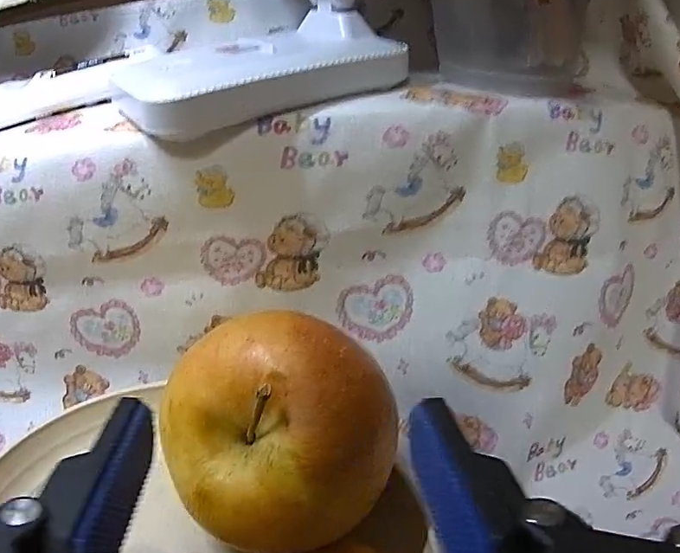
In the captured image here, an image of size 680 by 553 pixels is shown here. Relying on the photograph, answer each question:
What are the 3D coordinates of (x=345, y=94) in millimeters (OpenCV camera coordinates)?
(4, -80, 224)

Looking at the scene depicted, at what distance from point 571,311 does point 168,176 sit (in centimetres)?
19.8

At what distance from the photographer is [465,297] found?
0.818 ft

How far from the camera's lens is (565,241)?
0.241m

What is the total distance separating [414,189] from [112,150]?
13.2cm

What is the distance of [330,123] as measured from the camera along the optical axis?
214 mm

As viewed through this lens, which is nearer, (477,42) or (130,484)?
(130,484)

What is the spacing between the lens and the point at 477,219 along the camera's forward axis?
0.241 m

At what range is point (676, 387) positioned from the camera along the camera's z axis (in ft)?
0.900

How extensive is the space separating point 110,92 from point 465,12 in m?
0.182

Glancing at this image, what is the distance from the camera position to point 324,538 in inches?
6.32

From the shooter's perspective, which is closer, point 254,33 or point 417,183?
point 417,183

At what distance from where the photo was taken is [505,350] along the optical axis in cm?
24.9

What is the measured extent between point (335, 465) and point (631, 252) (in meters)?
0.196

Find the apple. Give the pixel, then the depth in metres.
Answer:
[278, 429], 0.155 metres

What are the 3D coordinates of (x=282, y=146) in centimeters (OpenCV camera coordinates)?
(-2.3, -5.3, 21.3)

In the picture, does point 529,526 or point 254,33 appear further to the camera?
point 254,33

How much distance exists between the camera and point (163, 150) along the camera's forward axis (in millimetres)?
206
